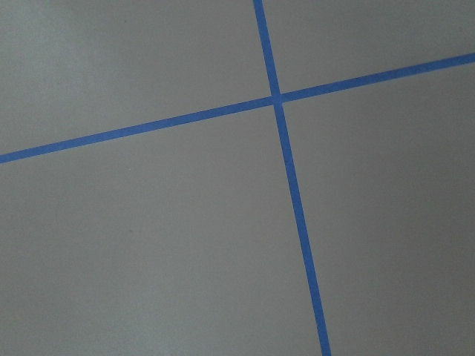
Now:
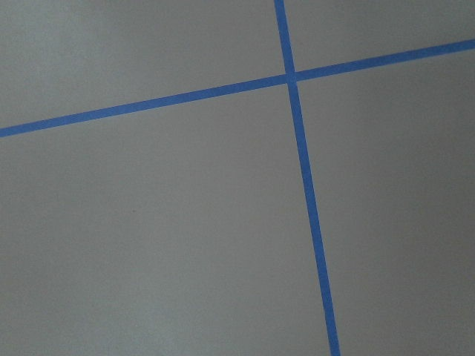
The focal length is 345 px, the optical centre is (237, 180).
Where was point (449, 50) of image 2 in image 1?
[426, 69]
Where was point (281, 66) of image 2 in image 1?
[267, 89]
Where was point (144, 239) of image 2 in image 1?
[140, 257]
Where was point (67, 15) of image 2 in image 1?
[63, 46]
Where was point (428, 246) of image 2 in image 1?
[415, 258]
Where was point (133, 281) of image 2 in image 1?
[131, 299]
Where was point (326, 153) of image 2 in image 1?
[313, 171]
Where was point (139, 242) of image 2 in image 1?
[135, 261]
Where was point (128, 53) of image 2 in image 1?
[122, 80]
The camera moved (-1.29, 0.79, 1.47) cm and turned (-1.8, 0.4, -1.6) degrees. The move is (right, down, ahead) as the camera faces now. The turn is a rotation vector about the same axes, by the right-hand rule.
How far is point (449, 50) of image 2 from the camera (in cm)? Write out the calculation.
Match in image 1: (426, 69)
Lens distortion: small
Without the rotation = (426, 69) rotated by (1.8, -0.4, 1.6) degrees = (428, 63)
Disparity in x = 428 - 449 = -21 px
Pixels from centre = 428 - 237 = 191 px
Depth = (focal length · move right - pixels from centre · move ahead) / disparity = (345 · (-1.29) - 191 · 1.47) / (-21) = (-445.05 - 280.77) / (-21) = -725.82 / (-21) = 34.6 cm
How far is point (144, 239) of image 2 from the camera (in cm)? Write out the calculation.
Match in image 1: (140, 257)
Lens distortion: small
Without the rotation = (140, 257) rotated by (1.8, -0.4, 1.6) degrees = (136, 243)
Disparity in x = 136 - 144 = -8 px, too small to triangulate
Depth ≈ 38.8 cm
